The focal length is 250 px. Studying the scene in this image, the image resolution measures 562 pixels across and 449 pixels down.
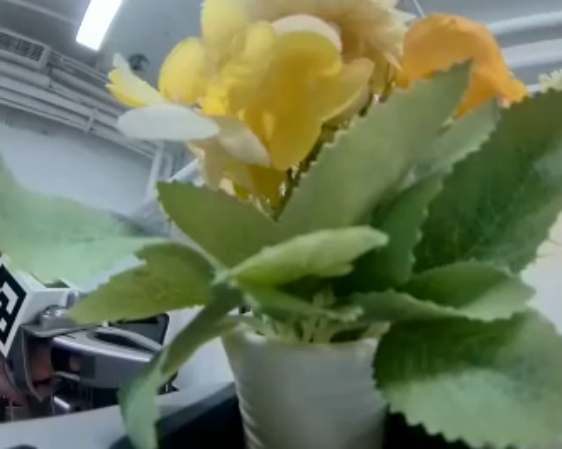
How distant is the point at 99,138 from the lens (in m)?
2.55

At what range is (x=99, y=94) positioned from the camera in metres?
2.16

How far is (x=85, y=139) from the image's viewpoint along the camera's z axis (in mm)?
2443

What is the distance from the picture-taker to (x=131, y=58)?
1.88 m

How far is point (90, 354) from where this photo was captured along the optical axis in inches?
6.93

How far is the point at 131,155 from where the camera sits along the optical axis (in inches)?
107.83
